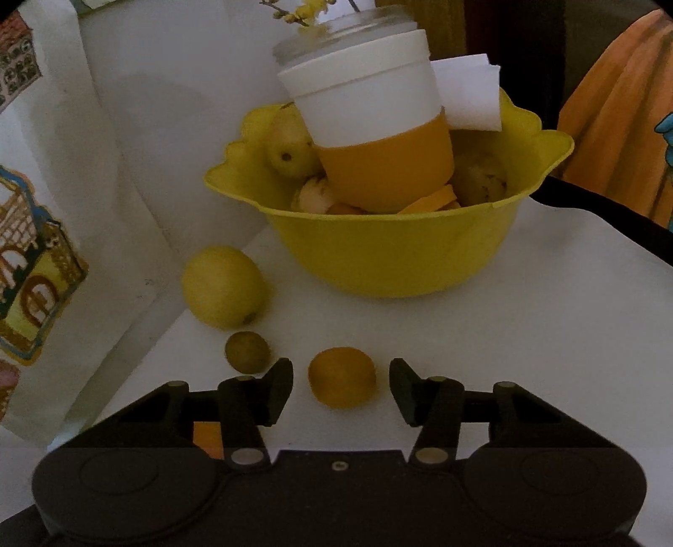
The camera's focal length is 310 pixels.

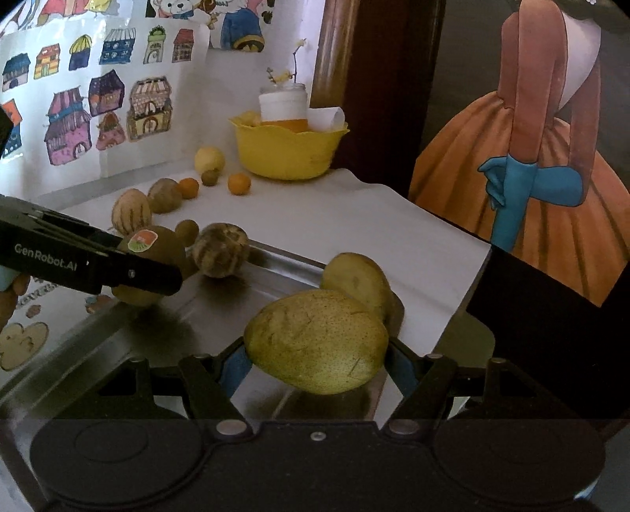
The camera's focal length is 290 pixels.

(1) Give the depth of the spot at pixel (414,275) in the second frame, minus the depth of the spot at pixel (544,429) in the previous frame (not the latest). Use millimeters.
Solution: 254 mm
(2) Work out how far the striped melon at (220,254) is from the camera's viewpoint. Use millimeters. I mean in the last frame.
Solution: 232 mm
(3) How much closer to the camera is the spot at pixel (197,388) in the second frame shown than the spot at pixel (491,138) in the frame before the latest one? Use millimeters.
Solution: 113 mm
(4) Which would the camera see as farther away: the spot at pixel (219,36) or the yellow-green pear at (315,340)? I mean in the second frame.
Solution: The spot at pixel (219,36)
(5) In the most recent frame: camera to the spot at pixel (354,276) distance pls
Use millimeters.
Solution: 205 mm
